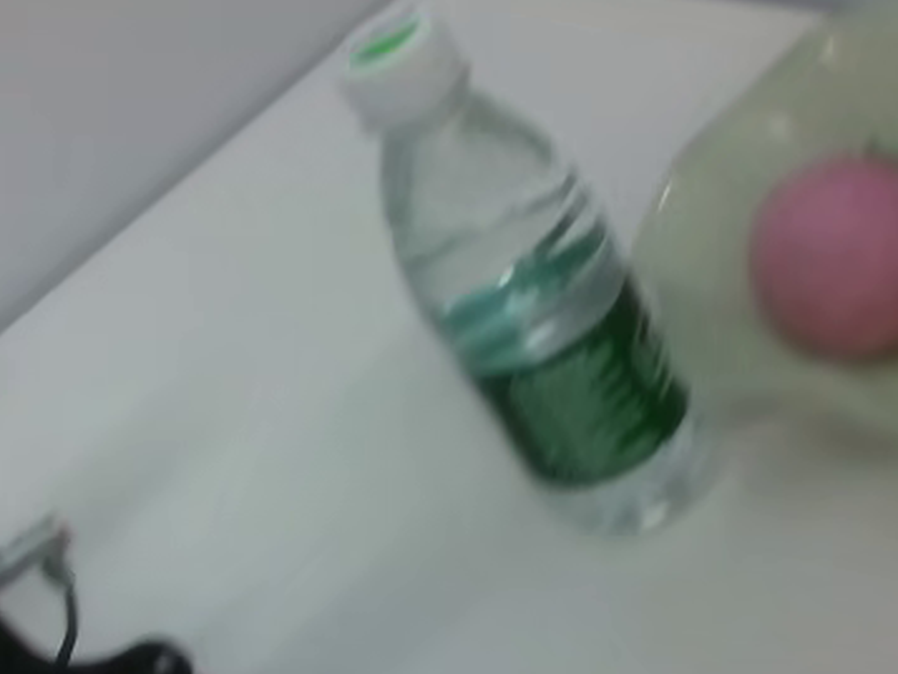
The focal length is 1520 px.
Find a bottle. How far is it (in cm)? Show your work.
Location: (539, 320)
Endpoints: (424, 318), (609, 231)
Apparent size = √((609 - 424)² + (318 - 231)²) = 204 px
Real size ≈ 5.7 cm
Depth = focal length × real size / apparent size = 1520 × 5.7 / 204 = 42.5 cm
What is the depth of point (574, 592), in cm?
48.3
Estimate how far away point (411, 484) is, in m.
0.561
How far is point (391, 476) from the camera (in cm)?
57.0
